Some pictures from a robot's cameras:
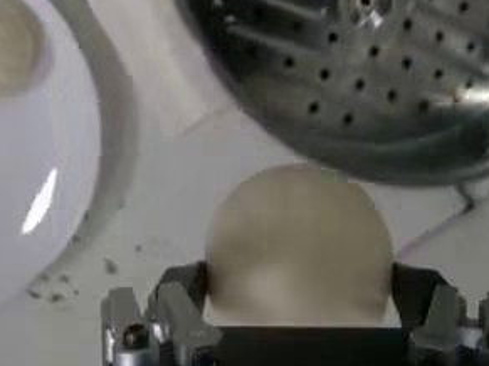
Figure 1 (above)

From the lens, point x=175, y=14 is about 26.0 centimetres away.
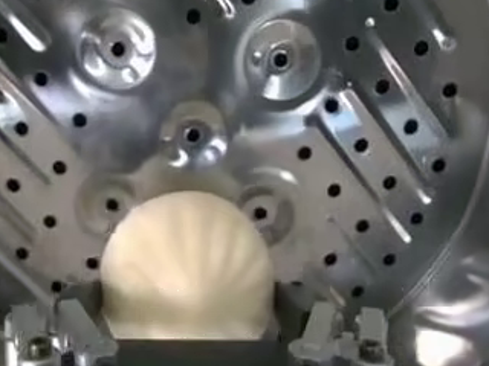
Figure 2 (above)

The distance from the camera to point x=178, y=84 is 22.4 centimetres.
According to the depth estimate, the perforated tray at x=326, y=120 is 24.1 centimetres from the camera.
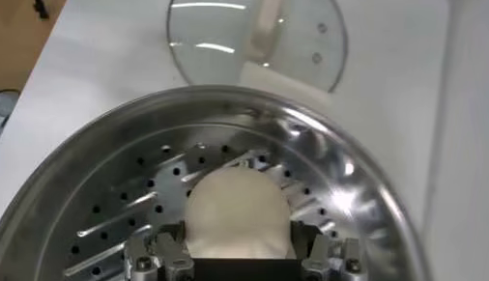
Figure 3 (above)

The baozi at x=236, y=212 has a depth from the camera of 22.2 centimetres.
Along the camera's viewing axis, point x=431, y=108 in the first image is 35.6 centimetres out.
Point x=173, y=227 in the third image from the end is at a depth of 51.6 centimetres.
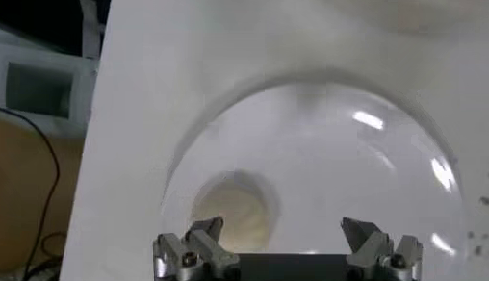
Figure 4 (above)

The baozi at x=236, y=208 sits 32.7 centimetres from the camera.
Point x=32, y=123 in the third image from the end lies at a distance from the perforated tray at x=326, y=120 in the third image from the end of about 13.6 centimetres.
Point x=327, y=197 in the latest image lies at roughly 33.4 centimetres from the camera.
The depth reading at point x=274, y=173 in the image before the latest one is 29.8 centimetres.
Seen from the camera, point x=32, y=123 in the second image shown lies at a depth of 21.9 centimetres.
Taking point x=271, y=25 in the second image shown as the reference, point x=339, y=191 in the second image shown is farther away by 3.3 centimetres.
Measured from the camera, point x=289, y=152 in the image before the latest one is 30.0 centimetres away.
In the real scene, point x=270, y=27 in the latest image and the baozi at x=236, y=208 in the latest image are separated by 19.8 centimetres, point to point.
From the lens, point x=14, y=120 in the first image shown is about 45.9 centimetres away.
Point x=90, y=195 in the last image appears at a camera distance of 34.1 centimetres.
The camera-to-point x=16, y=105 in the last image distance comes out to 87.4 centimetres.
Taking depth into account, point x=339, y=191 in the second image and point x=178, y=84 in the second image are 9.5 centimetres apart.
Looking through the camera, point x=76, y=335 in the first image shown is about 53.4 centimetres away.
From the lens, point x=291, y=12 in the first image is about 33.2 centimetres away.
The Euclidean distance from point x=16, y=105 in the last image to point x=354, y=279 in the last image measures 99.1 centimetres.
